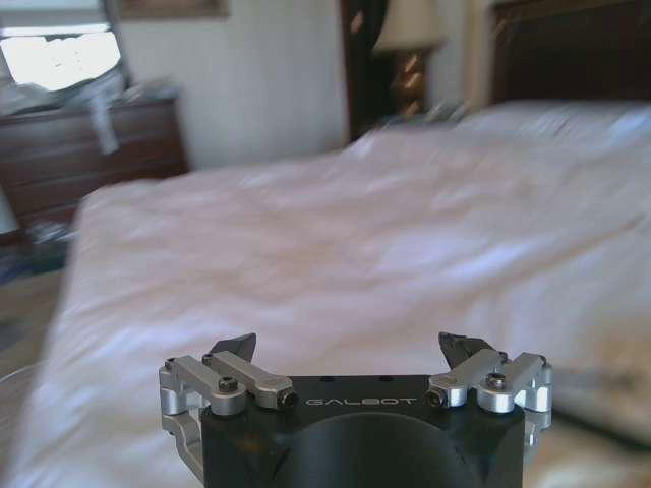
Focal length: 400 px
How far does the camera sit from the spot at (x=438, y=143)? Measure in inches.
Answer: 56.0 inches
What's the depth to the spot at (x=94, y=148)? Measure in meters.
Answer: 2.576 meters
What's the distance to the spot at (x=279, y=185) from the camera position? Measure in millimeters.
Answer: 1307 millimeters
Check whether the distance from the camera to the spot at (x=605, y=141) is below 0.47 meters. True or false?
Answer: false
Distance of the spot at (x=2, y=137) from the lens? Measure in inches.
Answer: 92.5 inches
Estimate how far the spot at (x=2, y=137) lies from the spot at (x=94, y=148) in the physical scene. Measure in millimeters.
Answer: 469 millimeters
